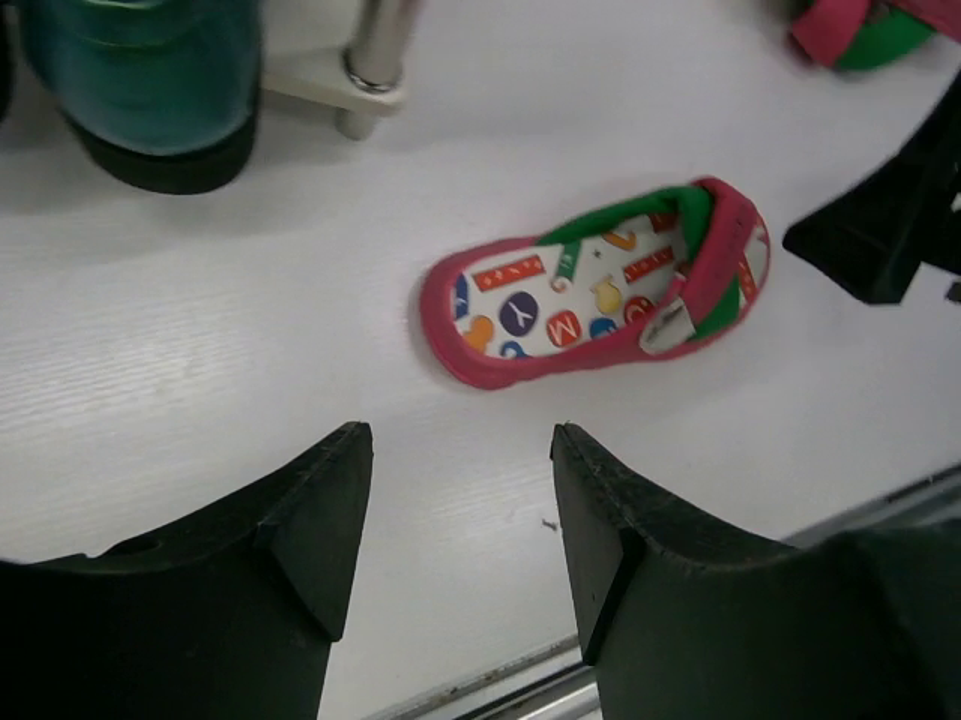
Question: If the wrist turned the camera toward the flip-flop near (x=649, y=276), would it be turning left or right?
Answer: Right

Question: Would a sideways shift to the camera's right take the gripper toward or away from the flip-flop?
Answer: Toward

